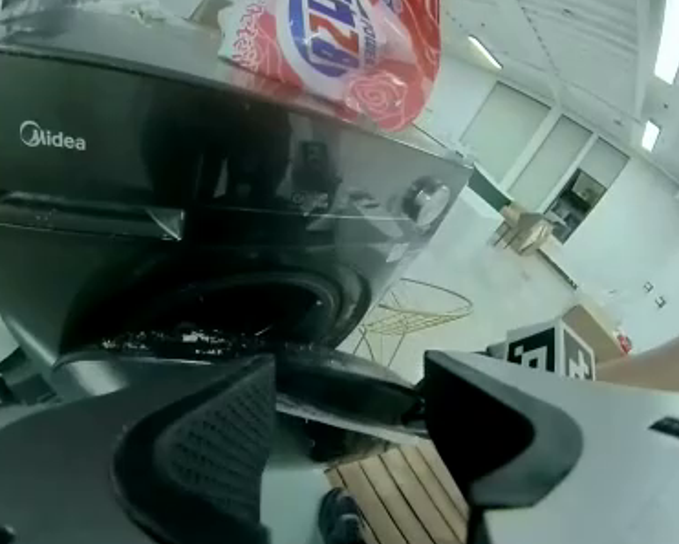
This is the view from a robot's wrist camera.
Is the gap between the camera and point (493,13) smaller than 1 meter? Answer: No.
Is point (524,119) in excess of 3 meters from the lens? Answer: Yes.
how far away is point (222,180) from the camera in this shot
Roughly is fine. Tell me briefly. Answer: Roughly 0.2 meters from the viewpoint.
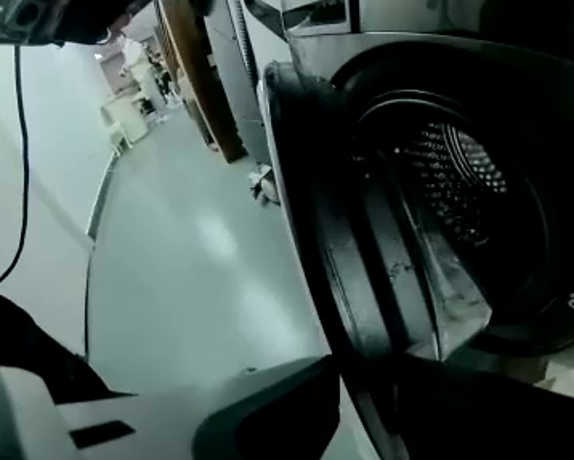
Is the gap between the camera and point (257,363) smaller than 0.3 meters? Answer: No.
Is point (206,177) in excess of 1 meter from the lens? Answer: Yes.
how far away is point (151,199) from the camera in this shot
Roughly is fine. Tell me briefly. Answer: Roughly 1.9 meters from the viewpoint.
